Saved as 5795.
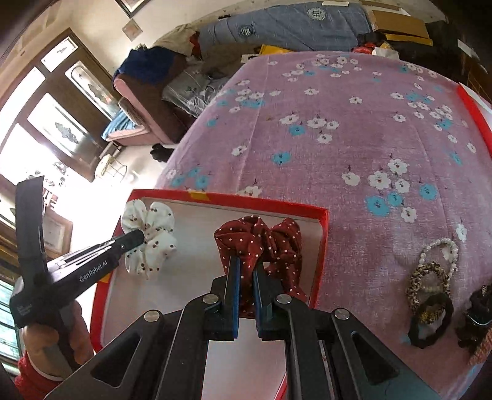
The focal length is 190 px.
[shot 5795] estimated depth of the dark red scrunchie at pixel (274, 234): 0.134 m
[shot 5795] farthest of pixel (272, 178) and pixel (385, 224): pixel (272, 178)
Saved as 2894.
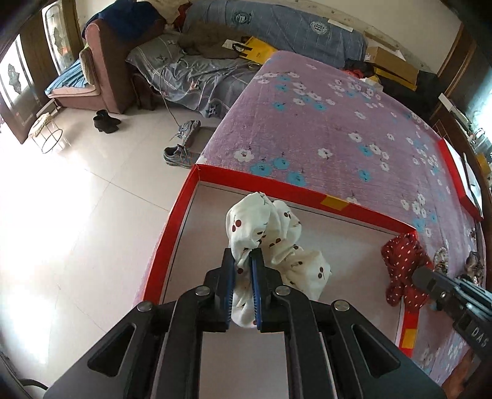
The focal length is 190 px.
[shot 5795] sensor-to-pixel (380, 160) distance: 0.174 m
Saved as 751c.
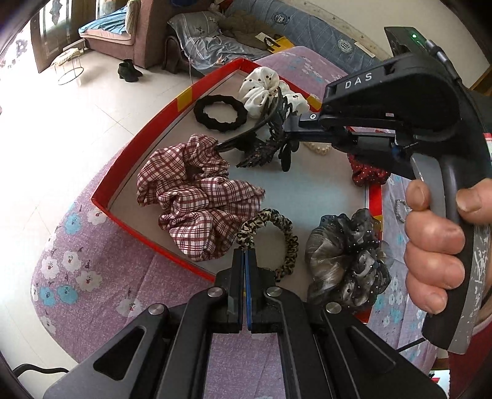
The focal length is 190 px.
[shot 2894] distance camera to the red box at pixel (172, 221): 0.129 m
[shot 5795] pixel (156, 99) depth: 1.283 m
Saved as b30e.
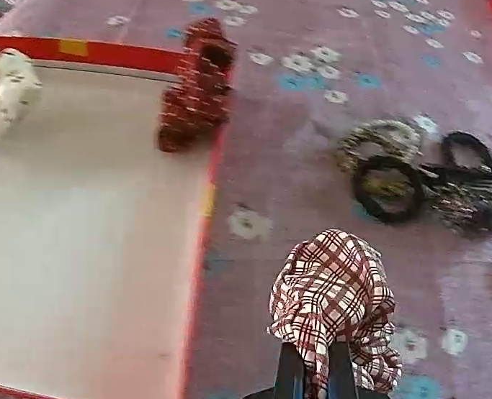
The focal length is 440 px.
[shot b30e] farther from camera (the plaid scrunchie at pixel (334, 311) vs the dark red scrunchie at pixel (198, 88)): the dark red scrunchie
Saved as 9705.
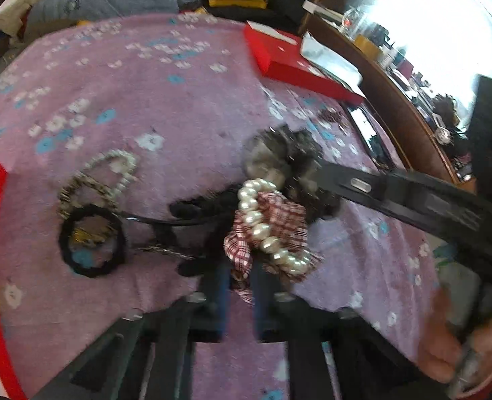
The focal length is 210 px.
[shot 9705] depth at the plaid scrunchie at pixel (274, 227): 0.122 m
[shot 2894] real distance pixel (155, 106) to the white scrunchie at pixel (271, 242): 1.617 m
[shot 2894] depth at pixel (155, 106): 1.276 m
